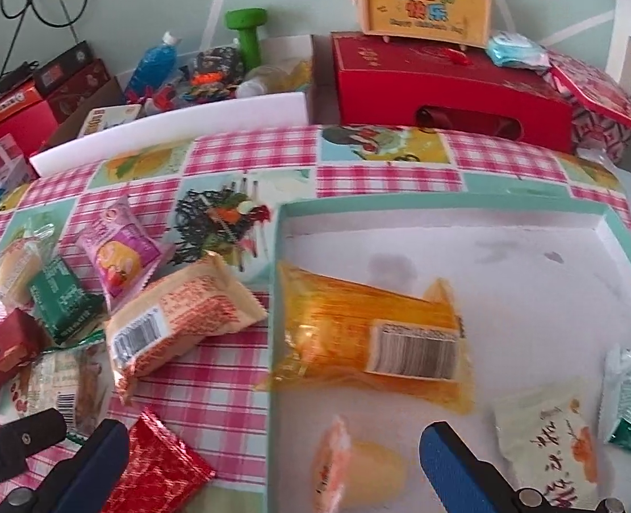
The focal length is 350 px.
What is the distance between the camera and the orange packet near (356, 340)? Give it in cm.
Looks like 14.1 cm.
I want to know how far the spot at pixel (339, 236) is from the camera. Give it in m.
0.254 m from the camera.
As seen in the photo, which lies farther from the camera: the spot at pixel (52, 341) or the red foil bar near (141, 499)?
Farther: the spot at pixel (52, 341)
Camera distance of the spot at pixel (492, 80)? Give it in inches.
I'd estimate 14.8 in.
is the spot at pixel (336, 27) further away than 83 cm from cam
no
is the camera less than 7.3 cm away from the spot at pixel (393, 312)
no
